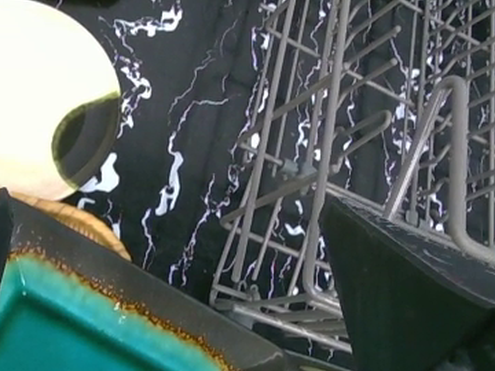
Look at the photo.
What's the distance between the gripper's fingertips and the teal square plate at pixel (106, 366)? 203 mm
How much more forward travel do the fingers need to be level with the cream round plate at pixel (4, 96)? 183 mm
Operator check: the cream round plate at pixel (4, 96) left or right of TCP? Left
